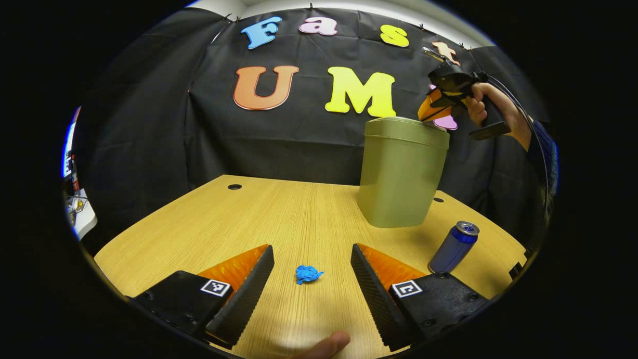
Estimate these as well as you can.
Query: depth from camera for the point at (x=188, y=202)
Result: Approximately 36.7 centimetres.
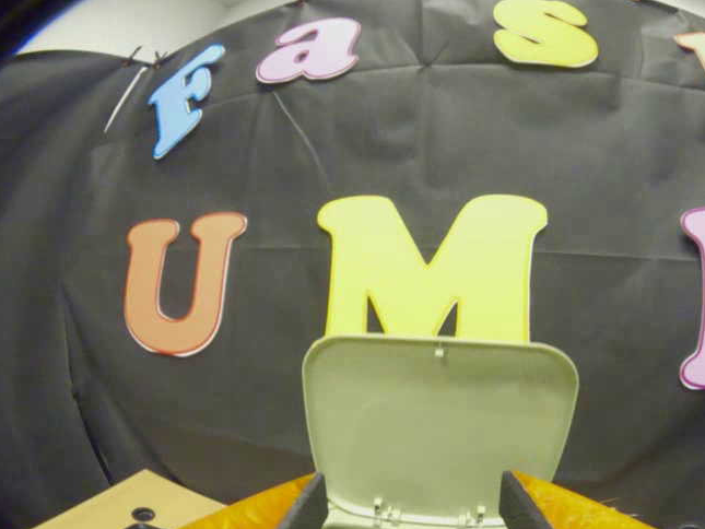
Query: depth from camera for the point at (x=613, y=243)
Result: Approximately 38.9 centimetres.
